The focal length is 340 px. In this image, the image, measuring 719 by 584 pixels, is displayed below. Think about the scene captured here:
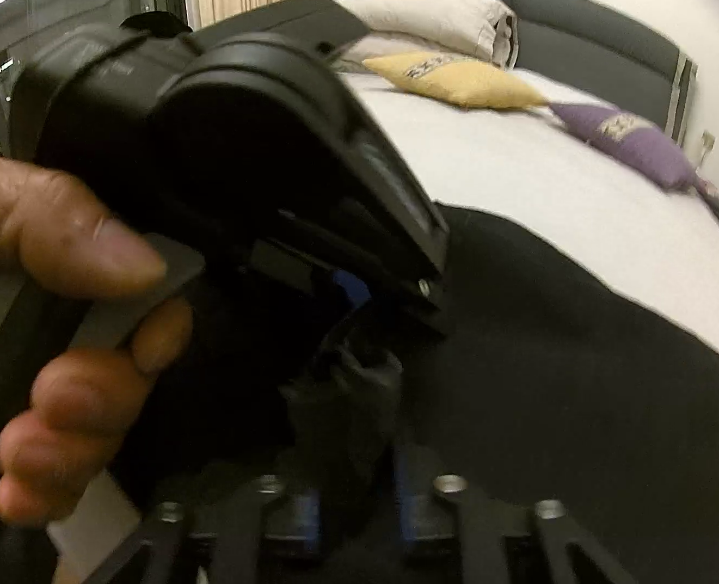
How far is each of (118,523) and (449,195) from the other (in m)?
0.399

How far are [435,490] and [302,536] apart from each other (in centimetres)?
3.5

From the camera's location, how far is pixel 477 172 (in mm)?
416

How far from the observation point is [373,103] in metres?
0.746

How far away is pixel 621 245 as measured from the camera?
0.316 meters

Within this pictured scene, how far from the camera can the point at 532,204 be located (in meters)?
0.357

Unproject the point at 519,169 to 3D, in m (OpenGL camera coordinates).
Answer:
(0.238, 0.191, -0.447)

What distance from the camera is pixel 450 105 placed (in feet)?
2.577

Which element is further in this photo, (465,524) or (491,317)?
(491,317)

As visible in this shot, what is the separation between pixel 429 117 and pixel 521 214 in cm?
42.8

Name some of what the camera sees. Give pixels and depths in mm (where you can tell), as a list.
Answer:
- pants [574, 393]
- yellow pillow [454, 83]: 739 mm
- white pillow [438, 18]
- grey headboard [601, 18]
- purple pillow [628, 143]

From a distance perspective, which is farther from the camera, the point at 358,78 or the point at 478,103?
the point at 358,78

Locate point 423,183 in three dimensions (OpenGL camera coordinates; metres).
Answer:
(0.073, 0.127, -0.373)

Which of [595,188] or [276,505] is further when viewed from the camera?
[595,188]

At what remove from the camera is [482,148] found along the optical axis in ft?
1.651

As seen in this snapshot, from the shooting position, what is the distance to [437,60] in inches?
32.08

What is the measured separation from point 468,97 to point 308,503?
34.93 inches

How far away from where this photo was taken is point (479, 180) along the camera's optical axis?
396 millimetres
